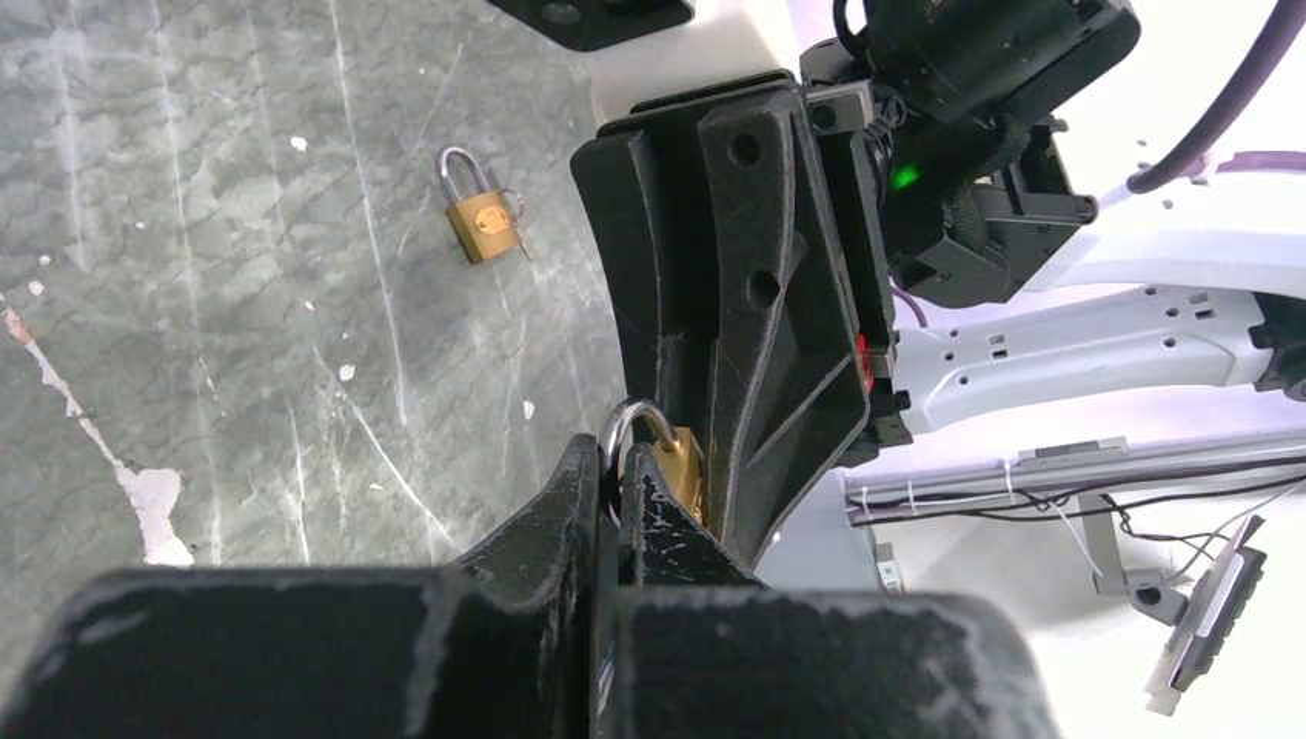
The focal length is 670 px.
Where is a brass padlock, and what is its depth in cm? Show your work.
Location: (482, 222)
Edges: (451, 146), (497, 255)
Apparent size = sqrt((497 - 451)**2 + (255 - 146)**2) = 118 px
Actual size ~ 6.2 cm
Depth = focal length * actual size / apparent size = 670 * 6.2 / 118 = 35.2 cm
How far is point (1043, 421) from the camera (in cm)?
74.3
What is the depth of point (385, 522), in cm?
26.2
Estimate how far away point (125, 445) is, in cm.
19.3
